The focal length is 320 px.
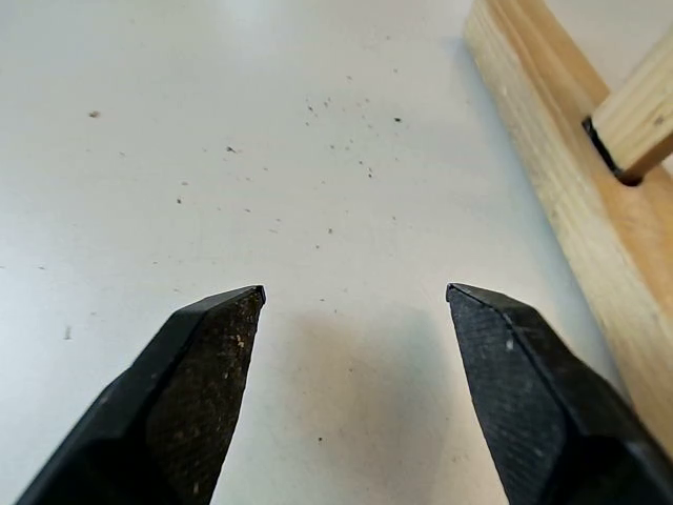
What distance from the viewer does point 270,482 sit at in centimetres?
9.4

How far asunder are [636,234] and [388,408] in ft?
0.341

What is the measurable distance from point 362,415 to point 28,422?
0.102 meters

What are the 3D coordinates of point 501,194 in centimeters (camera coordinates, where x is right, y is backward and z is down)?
(7.1, -14.8, -3.7)

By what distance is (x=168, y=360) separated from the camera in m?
0.059

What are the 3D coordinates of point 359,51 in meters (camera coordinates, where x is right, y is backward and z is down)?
(0.006, -0.180, -0.125)

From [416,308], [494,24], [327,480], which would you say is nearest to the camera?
[327,480]

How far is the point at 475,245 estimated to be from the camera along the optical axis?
0.136m

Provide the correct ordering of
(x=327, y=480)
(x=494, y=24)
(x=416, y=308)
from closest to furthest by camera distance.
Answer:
1. (x=327, y=480)
2. (x=416, y=308)
3. (x=494, y=24)

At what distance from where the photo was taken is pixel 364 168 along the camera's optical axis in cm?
14.8

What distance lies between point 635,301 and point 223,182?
6.29 inches

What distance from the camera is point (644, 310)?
10.2cm

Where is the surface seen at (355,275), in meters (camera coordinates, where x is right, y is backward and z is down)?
(0.003, -0.126, 0.000)

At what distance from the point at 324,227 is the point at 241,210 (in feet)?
0.117

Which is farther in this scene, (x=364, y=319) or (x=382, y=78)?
(x=382, y=78)

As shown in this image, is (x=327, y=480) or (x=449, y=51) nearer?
(x=327, y=480)

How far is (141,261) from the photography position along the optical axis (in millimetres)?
121

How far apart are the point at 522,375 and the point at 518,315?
12 millimetres

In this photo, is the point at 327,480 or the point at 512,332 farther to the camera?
the point at 327,480

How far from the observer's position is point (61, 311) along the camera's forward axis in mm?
111

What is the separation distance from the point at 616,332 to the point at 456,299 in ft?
0.215

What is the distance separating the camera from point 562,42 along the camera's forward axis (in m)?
0.156

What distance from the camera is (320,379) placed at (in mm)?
108
